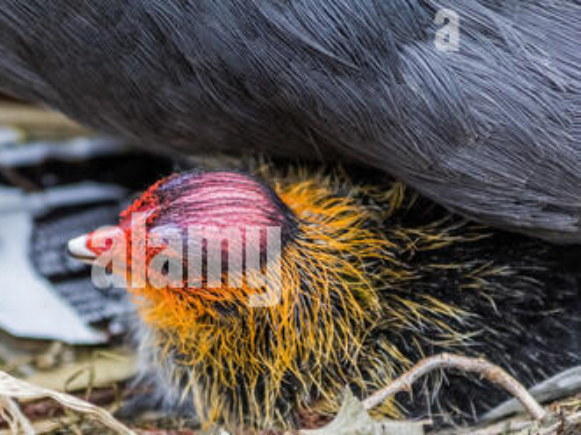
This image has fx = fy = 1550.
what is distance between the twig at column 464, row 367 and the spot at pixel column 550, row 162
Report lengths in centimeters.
I get 2.6 centimeters.
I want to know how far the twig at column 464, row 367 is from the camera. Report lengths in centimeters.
Its depth is about 18.3 centimeters.
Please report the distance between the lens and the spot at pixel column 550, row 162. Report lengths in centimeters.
It's roughly 18.1 centimeters from the lens.
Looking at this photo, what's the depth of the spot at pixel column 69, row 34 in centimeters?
Roughly 19.0 centimeters from the viewpoint.
